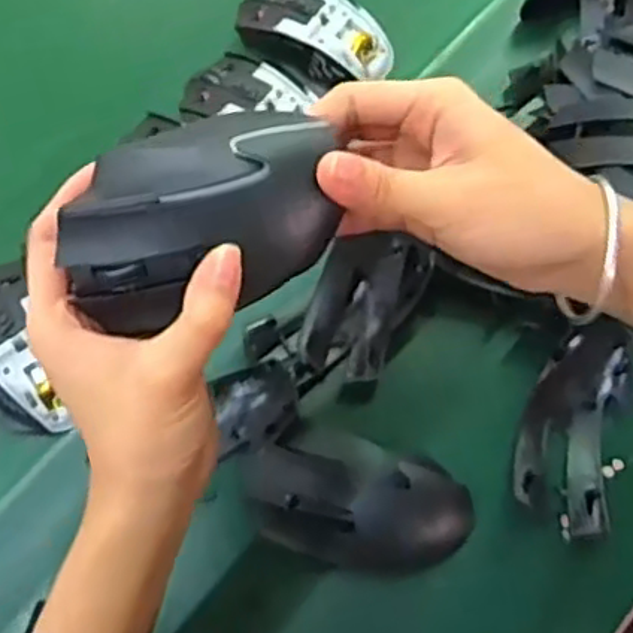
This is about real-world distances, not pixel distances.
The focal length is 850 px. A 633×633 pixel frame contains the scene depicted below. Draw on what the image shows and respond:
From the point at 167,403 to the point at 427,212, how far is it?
0.118 meters

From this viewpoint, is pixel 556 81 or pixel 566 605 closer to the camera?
pixel 566 605

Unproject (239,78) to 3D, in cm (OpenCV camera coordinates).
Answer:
(-5.2, -16.1, 56.6)

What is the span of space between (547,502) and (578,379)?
0.248 ft

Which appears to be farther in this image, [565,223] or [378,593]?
[378,593]

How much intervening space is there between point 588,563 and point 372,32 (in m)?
0.366

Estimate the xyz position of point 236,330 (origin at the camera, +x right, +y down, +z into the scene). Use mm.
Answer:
(-48, 8, 502)

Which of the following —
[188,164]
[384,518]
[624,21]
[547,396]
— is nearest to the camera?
[188,164]

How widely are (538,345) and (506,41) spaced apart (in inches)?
9.20

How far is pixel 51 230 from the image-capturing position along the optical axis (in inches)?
12.69

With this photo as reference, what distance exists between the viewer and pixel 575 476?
0.482 metres

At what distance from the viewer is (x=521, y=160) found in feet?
1.045

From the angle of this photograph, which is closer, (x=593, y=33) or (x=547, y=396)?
(x=547, y=396)

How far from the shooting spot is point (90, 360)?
1.033 feet

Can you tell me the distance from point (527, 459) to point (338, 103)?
241 mm

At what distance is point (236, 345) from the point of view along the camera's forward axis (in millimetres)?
498

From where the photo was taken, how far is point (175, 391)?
302 mm

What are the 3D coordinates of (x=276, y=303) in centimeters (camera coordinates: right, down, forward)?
(-2.5, -0.8, 52.3)

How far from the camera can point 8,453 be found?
1.679ft

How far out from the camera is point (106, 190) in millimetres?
314

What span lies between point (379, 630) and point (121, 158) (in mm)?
291

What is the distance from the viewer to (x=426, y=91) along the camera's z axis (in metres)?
0.332

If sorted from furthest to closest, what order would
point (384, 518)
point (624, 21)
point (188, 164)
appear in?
point (624, 21) → point (384, 518) → point (188, 164)
